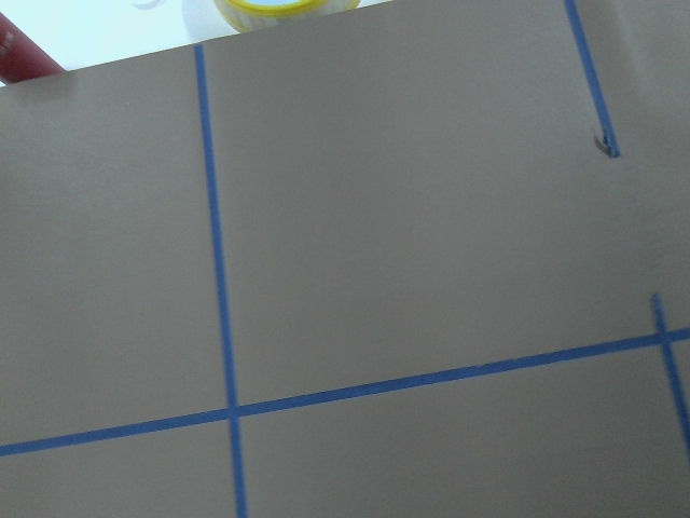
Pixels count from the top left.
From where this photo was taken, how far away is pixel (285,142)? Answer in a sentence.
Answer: The camera is separated from pixel (285,142) by 52.1 cm.
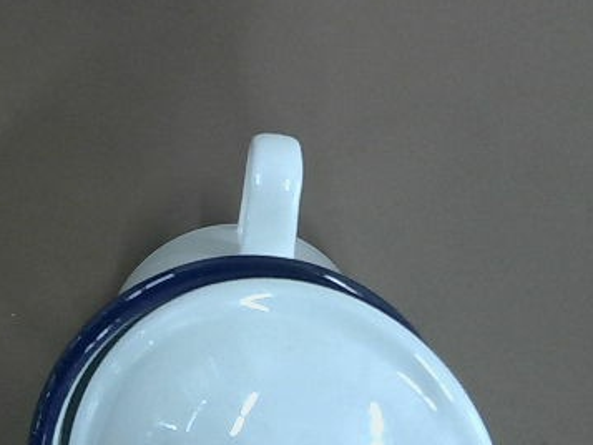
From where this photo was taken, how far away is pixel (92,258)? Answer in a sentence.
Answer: The camera is separated from pixel (92,258) by 28.4 cm.
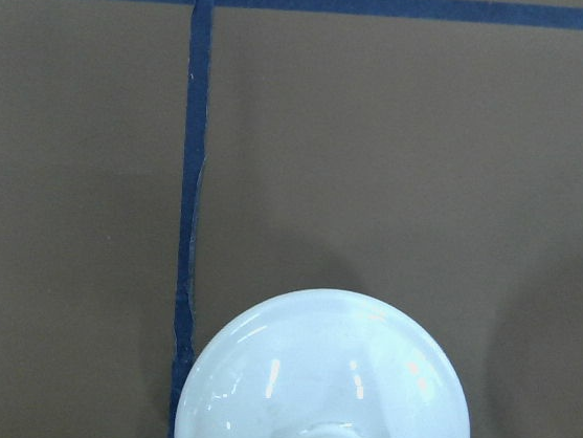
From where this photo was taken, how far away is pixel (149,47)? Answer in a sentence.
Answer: The camera is separated from pixel (149,47) by 21.9 cm.
